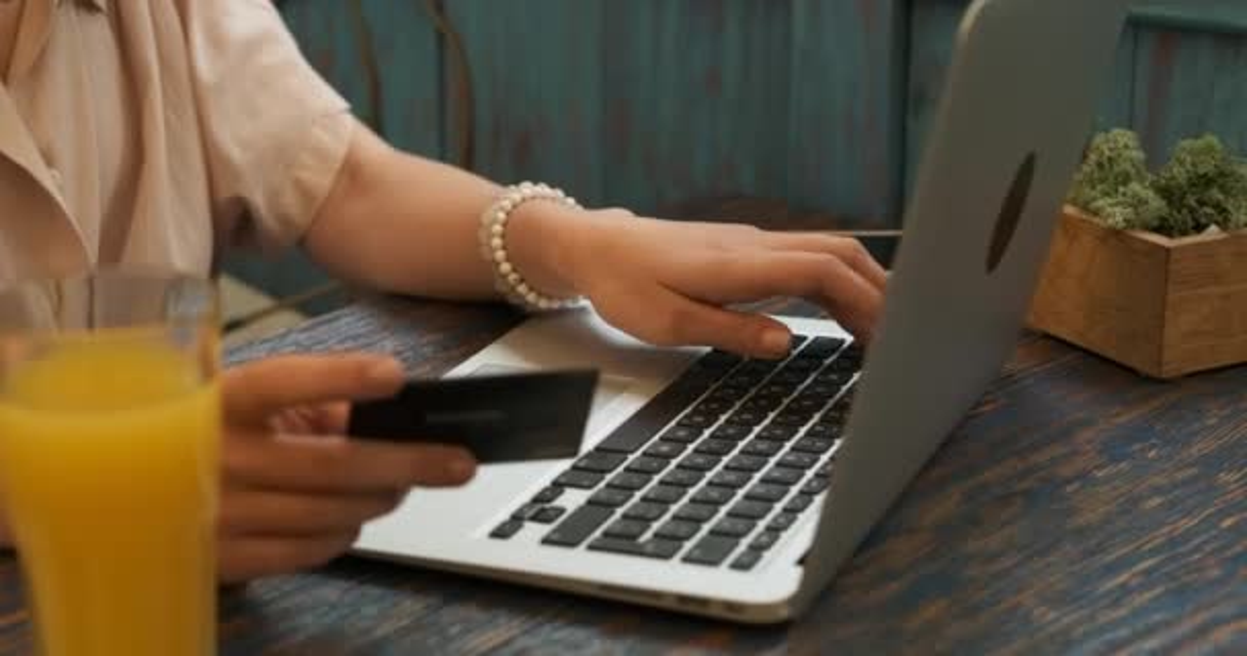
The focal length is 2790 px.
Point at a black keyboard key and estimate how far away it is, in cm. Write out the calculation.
Pixel: (657, 415)
Edge pixels: (599, 449), (712, 376)
Apparent size = √((712 - 599)² + (449 - 376)²) = 135 px
Physical size ≈ 5.9 cm
Depth = focal length · physical size / apparent size = 2790 · 5.9 / 135 = 121.9 cm
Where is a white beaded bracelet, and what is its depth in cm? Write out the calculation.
Pixel: (499, 247)
Edge pixels: (511, 187), (526, 310)
Apparent size = √((526 - 511)² + (310 - 187)²) = 124 px
Physical size ≈ 6.2 cm
Depth = focal length · physical size / apparent size = 2790 · 6.2 / 124 = 139.5 cm
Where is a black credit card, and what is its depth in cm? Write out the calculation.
Pixel: (487, 415)
Edge pixels: (351, 419), (587, 413)
Apparent size = √((587 - 351)² + (419 - 413)²) = 236 px
Physical size ≈ 8.4 cm
Depth = focal length · physical size / apparent size = 2790 · 8.4 / 236 = 99.3 cm
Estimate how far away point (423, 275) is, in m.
1.415
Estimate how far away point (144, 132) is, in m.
1.440
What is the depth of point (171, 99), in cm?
145.0
